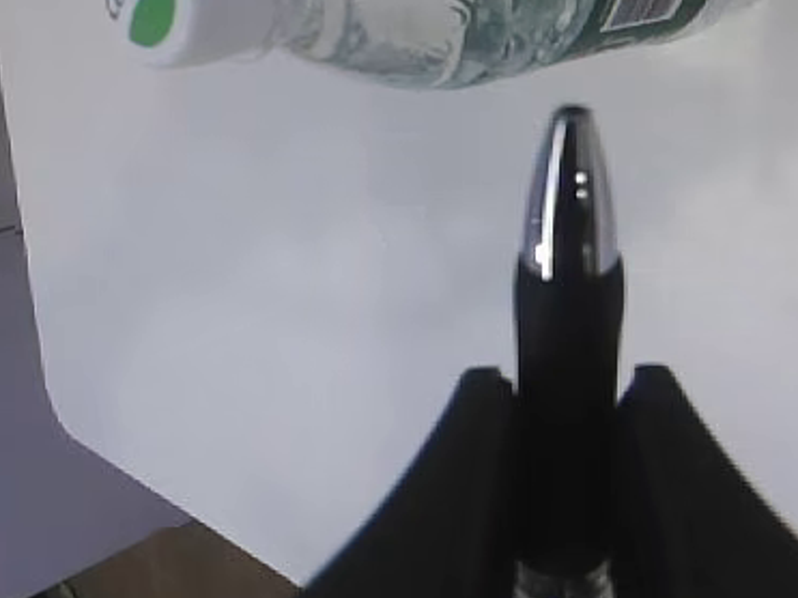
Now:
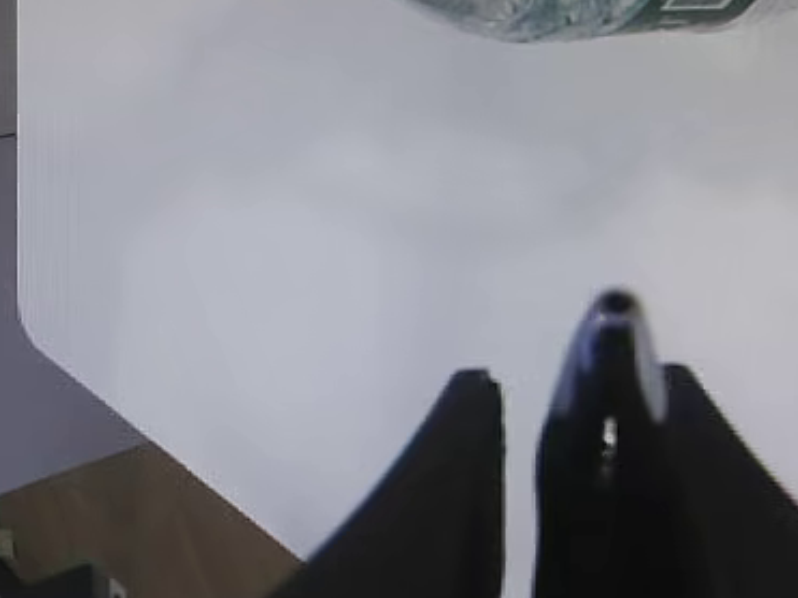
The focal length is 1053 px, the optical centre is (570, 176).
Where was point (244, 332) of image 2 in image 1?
[263, 398]
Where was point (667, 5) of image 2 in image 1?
[606, 26]
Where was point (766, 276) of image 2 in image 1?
[763, 281]
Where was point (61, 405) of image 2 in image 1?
[118, 481]
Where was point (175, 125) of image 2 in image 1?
[168, 200]
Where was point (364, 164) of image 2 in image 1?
[353, 216]
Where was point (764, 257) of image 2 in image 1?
[758, 261]
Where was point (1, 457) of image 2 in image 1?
[66, 540]
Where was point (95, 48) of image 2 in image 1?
[82, 133]
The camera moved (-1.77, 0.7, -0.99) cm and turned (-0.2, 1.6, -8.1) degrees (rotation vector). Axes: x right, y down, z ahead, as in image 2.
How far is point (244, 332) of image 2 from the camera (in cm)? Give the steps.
Same point in image 1: (263, 398)
Lens distortion: small
Without the rotation = (263, 398) rotated by (0.2, -1.6, 8.1) degrees = (203, 348)
Disparity in x = 203 - 244 = -41 px
Pixels from centre = 203 - 570 = -367 px
Depth = (focal length × move right - pixels from centre × move ahead) / disparity = (1053 × (-1.77) - (-367) × (-0.99)) / (-41) = (-1863.81 - 363.33) / (-41) = -2227.14 / (-41) = 54.3 cm
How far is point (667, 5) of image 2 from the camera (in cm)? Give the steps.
Same point in image 1: (606, 26)
Lens distortion: small
Without the rotation = (606, 26) rotated by (0.2, -1.6, 8.1) degrees = (598, 27)
Disparity in x = 598 - 667 = -69 px
Pixels from centre = 598 - 570 = 28 px
Depth = (focal length × move right - pixels from centre × move ahead) / disparity = (1053 × (-1.77) - 28 × (-0.99)) / (-69) = (-1863.81 - (-27.72)) / (-69) = -1836.09 / (-69) = 26.6 cm
